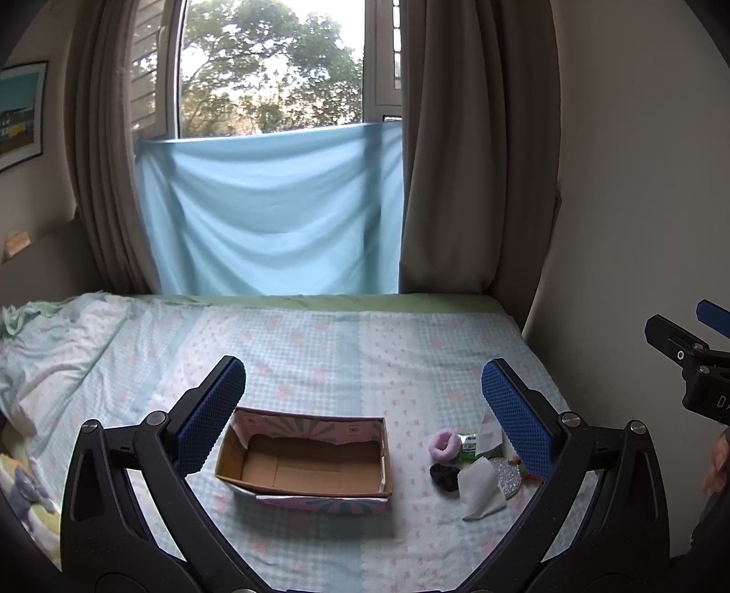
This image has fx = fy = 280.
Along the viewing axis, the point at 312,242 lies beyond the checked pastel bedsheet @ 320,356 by 40.4 cm.
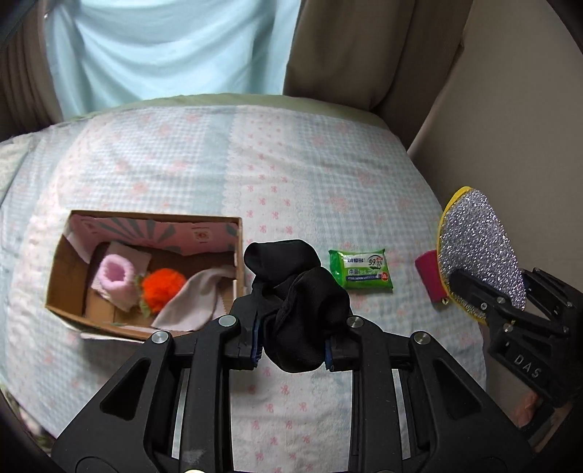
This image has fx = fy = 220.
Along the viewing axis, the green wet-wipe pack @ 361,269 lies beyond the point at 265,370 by 8.5 cm.
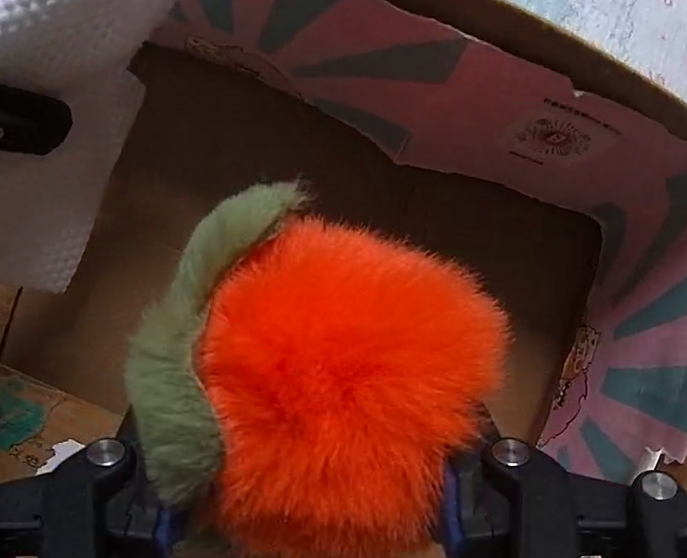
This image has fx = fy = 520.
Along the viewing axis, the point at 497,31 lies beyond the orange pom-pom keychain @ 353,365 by 2.6 cm.
